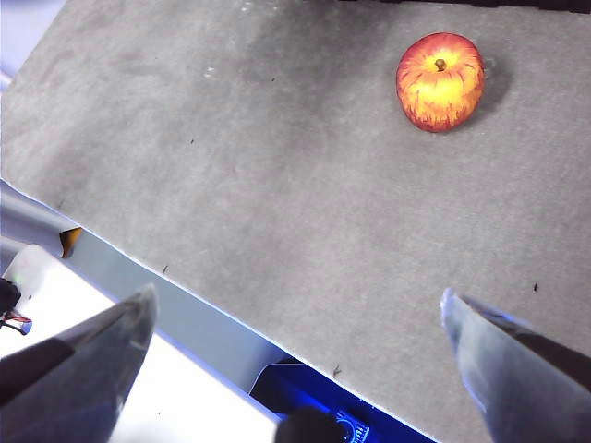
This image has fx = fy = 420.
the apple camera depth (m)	0.323
